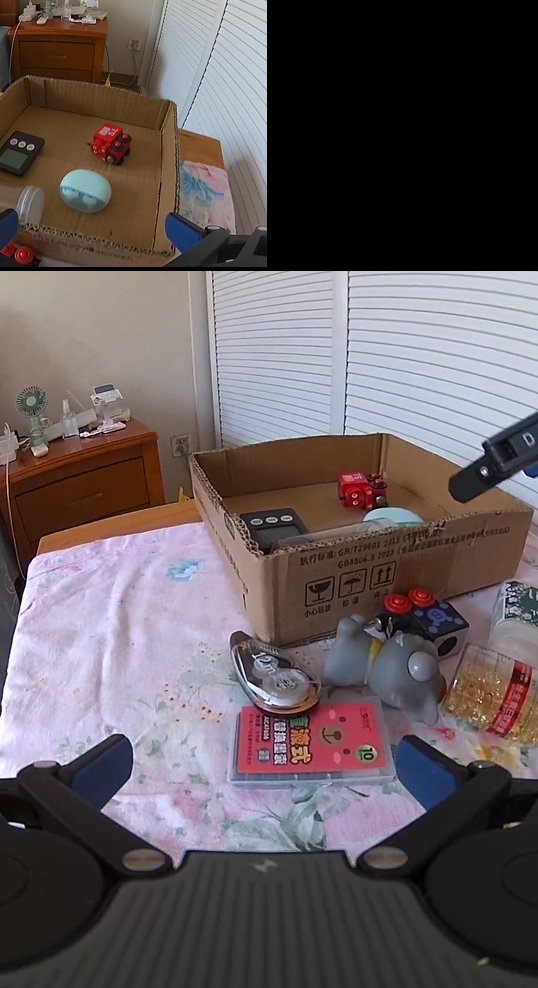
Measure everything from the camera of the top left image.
What is the distance between the camera and the wooden nightstand at pixel (x=60, y=47), in millimeters? Format: JSON -> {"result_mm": 1010}
Give me the depth of the black timer at pixel (x=17, y=153). Report lengths in millimeters. Format: JSON -> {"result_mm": 274}
Distance from camera: which is greater, the pale blue case at pixel (x=85, y=190) or the red toy train at pixel (x=111, y=144)? Format: JSON -> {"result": "red toy train"}
